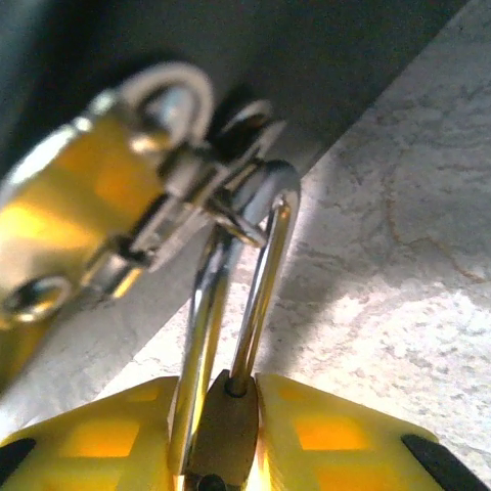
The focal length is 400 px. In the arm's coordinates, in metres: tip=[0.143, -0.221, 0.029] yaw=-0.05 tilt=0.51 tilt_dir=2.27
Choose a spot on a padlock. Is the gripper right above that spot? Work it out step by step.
Padlock: at (223, 430)
Spot straight below the gripper: (236, 363)
Gap right in the picture ≈ 0.009 m (measured in the arm's xy plane; from this camera angle, the point appears left of the landing spot)
Gap up in the picture ≈ 0.001 m
Picture right, in the arm's axes = (cos(yaw), sin(yaw)) = (cos(-0.05), sin(-0.05)) = (0.999, -0.050)
Picture up, in the arm's axes = (-sin(yaw), cos(yaw)) = (0.050, 0.999)
Move = gap right × picture right + gap up × picture up = 0.009 × (0.999, -0.050) + 0.001 × (0.050, 0.999) = (0.009, 0.001) m
New position = tip + move = (0.143, -0.221) + (0.009, 0.001) = (0.152, -0.220) m
Distance to move = √(0.009² + 0.001²) = 0.009 m
Lined up (within 0.02 m)? 0.009 < 0.02, so yes
